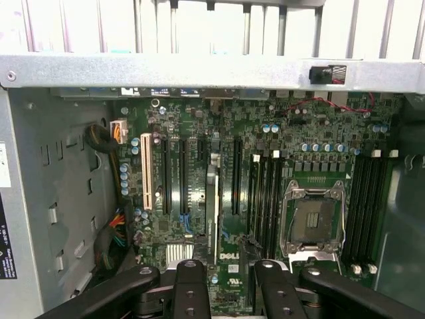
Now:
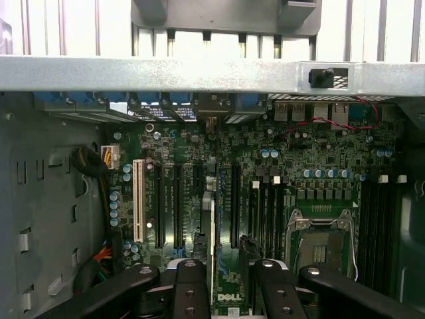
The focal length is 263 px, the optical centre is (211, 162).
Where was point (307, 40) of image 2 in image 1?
[313, 10]
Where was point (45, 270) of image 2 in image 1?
[70, 237]
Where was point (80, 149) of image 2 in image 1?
[92, 127]
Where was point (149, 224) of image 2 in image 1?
[157, 194]
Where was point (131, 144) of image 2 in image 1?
[138, 119]
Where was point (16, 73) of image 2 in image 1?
[38, 70]
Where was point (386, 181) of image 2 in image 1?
[379, 155]
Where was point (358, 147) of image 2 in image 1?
[356, 123]
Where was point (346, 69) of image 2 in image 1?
[345, 66]
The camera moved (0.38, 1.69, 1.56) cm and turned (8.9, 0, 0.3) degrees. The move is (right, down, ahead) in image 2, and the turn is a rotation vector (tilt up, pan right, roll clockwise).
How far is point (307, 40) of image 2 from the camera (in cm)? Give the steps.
Match in image 1: (313, 10)
Lens distortion: small
With the camera's turn undone = (313, 10) rotated by (-8.9, 0, -0.3) degrees = (305, 60)
Disparity in y = 60 − 40 = 20 px
Pixels from centre = 60 − 162 = -102 px
Depth = (focal length × move down − pixels from centre × move ahead) / disparity = (263 × 1.69 − (-102) × 1.56) / 20 = (444.47 − (-159.12)) / 20 = 603.59 / 20 = 30.2 cm
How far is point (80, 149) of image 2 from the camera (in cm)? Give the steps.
Match in image 1: (92, 127)
Lens distortion: small
With the camera's turn undone = (92, 127) rotated by (-8.9, 0, -0.3) degrees = (93, 169)
Disparity in y = 169 − 149 = 20 px
Pixels from centre = 169 − 162 = 7 px
Depth = (focal length × move down − pixels from centre × move ahead) / disparity = (263 × 1.69 − 7 × 1.56) / 20 = (444.47 − 10.92) / 20 = 433.55 / 20 = 21.7 cm
